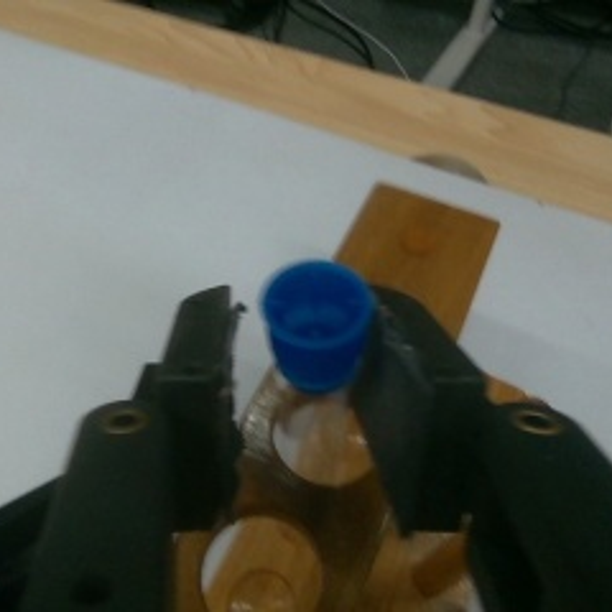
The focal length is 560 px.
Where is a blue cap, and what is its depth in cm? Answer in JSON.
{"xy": [320, 299], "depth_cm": 7.7}
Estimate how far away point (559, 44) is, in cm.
143.3
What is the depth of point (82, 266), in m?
0.251
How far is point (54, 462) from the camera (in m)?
0.198
